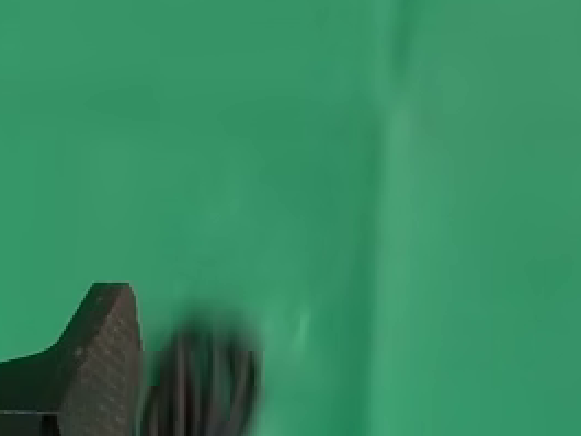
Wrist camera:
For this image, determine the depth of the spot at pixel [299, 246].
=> About 38.6 cm.
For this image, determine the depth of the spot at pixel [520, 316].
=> About 37.4 cm.
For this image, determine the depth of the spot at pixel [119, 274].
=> About 39.2 cm.
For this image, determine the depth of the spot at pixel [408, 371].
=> About 37.4 cm.
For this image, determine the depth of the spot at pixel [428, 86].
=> About 39.2 cm.
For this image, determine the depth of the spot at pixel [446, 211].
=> About 38.3 cm.
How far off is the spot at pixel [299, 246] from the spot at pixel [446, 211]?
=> About 6.1 cm.
